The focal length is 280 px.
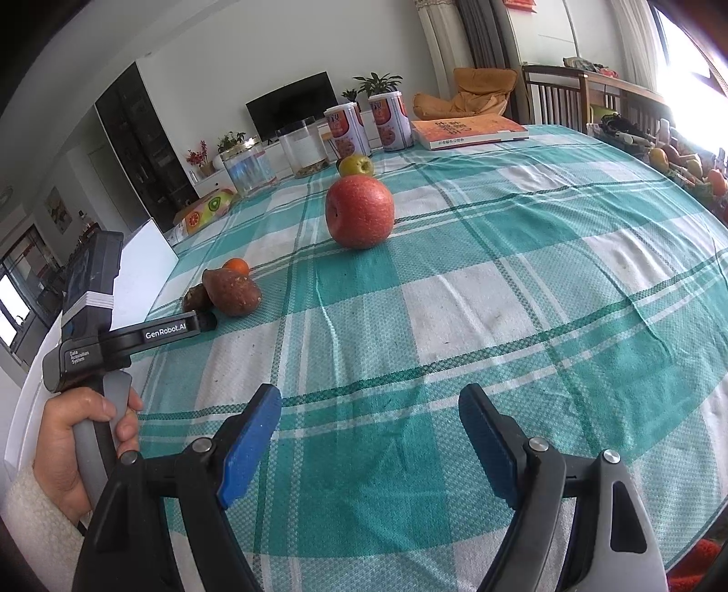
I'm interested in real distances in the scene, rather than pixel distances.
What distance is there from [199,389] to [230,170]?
479 mm

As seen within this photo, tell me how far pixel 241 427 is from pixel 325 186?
1.386ft

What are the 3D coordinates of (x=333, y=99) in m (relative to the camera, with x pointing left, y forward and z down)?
(0.340, 2.136, -2.085)

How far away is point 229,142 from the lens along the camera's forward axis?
2.268 metres

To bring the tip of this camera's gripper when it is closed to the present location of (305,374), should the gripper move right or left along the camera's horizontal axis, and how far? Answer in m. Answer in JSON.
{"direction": "left", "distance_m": 0.042}

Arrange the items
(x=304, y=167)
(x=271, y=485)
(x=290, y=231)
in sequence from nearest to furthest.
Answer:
(x=271, y=485) < (x=290, y=231) < (x=304, y=167)

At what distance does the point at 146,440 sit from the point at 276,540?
16.3 centimetres

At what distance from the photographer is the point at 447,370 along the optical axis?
0.151m

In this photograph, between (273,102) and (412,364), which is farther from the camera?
(273,102)

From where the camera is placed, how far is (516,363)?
14.1 centimetres

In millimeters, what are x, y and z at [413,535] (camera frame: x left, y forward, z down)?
(-20, 96, 100)

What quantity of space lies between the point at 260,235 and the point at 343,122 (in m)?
0.269

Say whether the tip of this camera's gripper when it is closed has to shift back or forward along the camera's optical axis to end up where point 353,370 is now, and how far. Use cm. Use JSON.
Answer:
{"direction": "forward", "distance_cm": 4.0}

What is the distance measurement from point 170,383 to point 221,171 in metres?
3.014

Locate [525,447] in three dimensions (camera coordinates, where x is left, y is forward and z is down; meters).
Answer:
(-0.047, 0.067, 0.040)

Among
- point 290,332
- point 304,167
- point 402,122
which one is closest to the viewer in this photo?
point 290,332

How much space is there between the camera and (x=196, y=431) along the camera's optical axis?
165 millimetres

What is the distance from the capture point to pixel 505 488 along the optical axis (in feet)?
0.203

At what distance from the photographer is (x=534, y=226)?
0.216m

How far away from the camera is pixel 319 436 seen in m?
0.144

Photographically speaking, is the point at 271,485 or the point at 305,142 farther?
the point at 305,142

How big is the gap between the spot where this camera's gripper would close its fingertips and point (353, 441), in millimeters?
33

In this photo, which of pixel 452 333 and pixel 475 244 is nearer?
pixel 452 333

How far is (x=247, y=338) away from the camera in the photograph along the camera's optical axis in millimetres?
219

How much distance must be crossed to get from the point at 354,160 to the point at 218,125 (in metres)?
2.942

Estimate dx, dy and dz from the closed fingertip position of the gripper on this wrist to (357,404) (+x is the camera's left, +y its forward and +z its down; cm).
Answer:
(0.7, 2.3, 1.4)

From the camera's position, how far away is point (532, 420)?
0.380 feet
